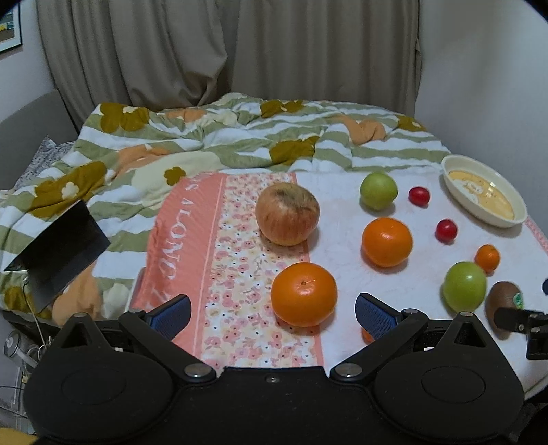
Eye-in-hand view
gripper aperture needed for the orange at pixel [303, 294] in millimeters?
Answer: 58 mm.
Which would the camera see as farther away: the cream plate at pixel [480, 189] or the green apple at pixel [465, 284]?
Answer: The cream plate.
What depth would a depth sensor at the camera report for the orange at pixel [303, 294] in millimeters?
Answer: 206 mm.
